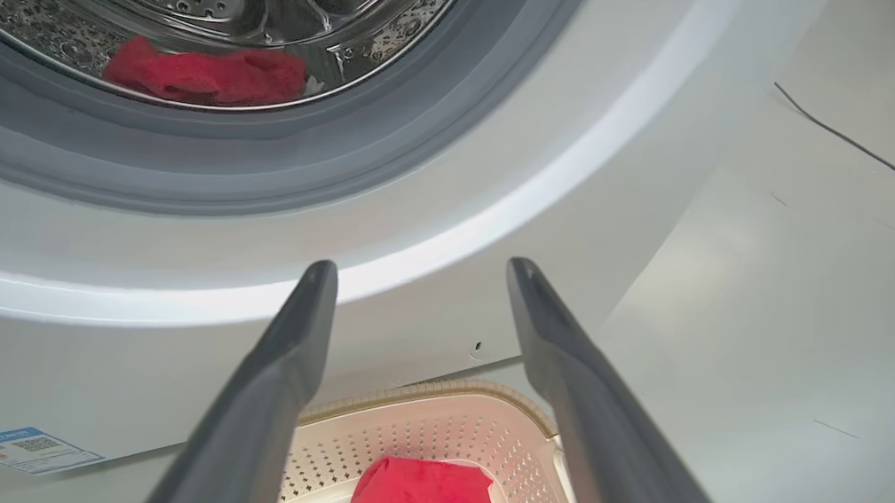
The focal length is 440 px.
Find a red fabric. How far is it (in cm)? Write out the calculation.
Position in the image: (250, 77)
Edge pixels: (108, 64), (304, 83)
Apparent size = sqrt((304 - 108)**2 + (83 - 64)**2) = 197 px
True size ~ 10.9 cm
Distance from the camera = focal length * true size / apparent size = 440 * 10.9 / 197 = 24.3 cm
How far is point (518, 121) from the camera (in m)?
0.229
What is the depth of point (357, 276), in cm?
27.6
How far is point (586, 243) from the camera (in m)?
0.311
